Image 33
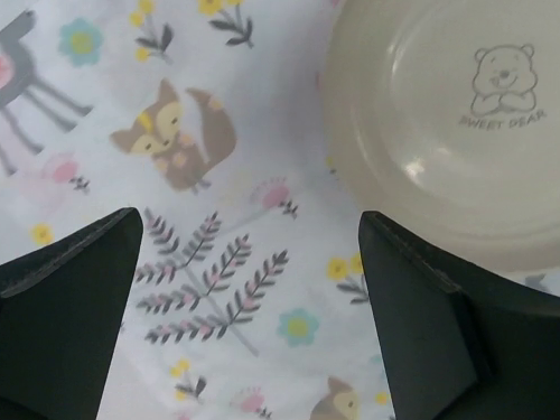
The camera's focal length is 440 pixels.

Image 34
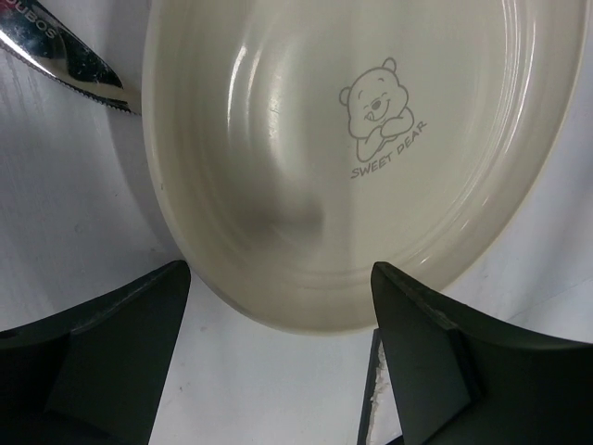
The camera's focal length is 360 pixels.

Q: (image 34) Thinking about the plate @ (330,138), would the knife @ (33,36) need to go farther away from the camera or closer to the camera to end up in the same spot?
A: farther
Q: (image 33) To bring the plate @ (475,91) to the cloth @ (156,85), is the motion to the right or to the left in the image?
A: left
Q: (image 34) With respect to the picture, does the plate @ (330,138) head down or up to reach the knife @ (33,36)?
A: up
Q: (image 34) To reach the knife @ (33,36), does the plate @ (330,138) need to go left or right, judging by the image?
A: left
